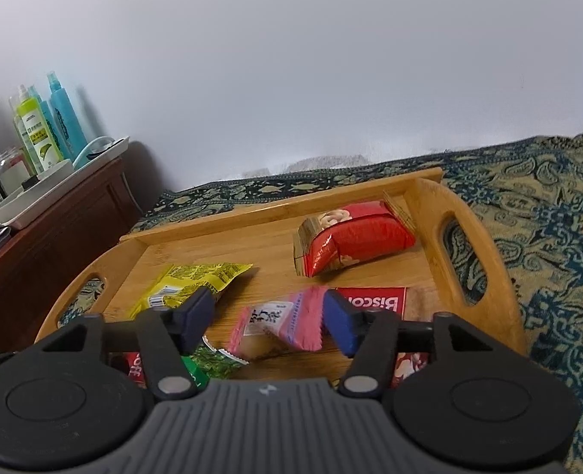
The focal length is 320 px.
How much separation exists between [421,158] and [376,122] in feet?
0.308

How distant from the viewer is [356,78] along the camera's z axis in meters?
0.413

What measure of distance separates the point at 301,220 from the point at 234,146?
0.271m

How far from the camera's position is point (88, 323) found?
0.248ft

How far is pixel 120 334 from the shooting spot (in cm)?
8.0

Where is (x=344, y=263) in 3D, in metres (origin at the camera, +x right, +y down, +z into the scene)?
(0.037, 0.019, 0.221)

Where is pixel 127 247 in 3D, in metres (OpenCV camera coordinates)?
(-0.192, 0.014, 0.342)

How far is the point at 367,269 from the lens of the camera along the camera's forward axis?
224mm

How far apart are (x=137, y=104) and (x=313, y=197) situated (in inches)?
16.36

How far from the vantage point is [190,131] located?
51.5 cm

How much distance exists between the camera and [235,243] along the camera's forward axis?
30.7 cm

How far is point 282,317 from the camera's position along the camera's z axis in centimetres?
17.7

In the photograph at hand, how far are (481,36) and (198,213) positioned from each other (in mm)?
479

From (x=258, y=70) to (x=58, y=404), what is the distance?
0.483 meters

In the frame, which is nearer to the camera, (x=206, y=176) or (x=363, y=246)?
(x=363, y=246)

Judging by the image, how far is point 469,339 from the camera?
0.075 meters

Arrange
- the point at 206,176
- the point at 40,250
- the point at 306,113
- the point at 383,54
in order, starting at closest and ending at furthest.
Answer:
the point at 40,250 → the point at 383,54 → the point at 306,113 → the point at 206,176

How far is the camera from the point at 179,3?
1.250 feet

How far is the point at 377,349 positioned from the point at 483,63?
1.532ft

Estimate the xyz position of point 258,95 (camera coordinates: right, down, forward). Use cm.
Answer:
(-4.8, -21.7, 45.8)

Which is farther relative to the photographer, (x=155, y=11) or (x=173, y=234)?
(x=155, y=11)

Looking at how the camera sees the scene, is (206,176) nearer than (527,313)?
No

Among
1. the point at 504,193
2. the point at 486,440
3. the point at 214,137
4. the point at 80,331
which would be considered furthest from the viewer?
the point at 214,137
